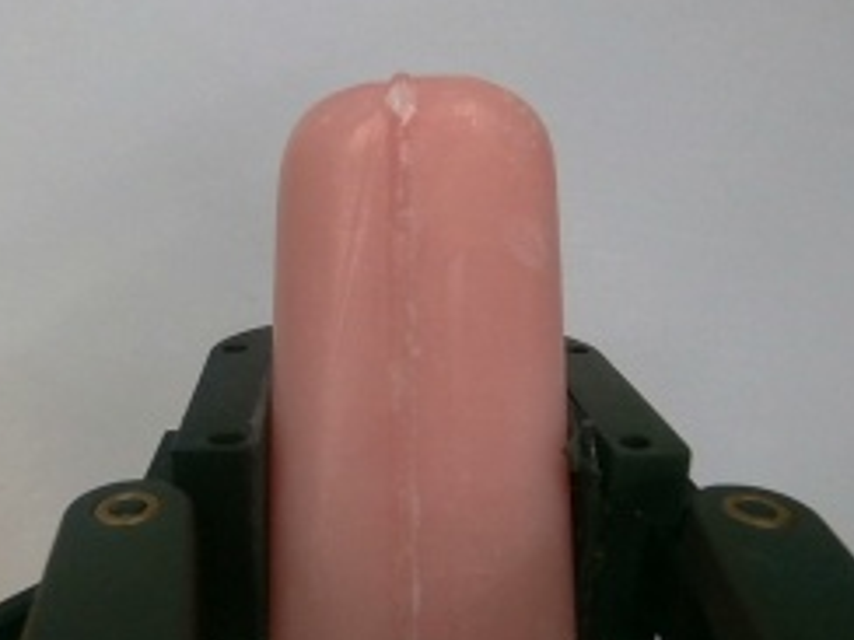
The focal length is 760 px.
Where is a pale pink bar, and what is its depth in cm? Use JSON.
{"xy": [425, 627], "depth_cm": 7.6}
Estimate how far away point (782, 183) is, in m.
0.221
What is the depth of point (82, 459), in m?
0.191
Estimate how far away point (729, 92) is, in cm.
23.0
